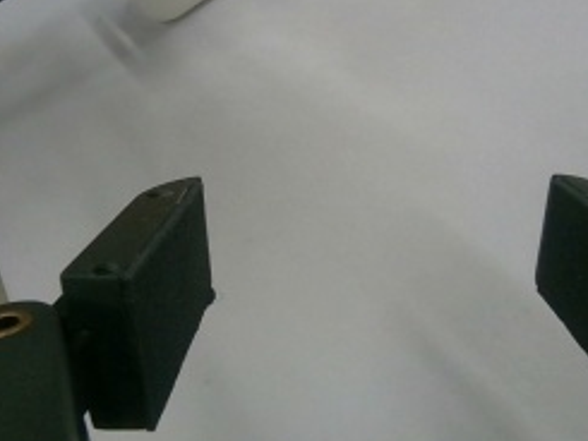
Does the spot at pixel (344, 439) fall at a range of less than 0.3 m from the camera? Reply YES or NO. YES
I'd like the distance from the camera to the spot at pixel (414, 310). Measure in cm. 17.9 cm
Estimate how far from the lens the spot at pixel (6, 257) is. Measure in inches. 11.2 in
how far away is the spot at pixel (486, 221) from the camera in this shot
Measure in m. 0.189 m
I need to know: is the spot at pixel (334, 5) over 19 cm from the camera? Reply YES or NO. YES
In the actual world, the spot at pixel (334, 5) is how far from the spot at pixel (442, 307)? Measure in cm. 21.0 cm
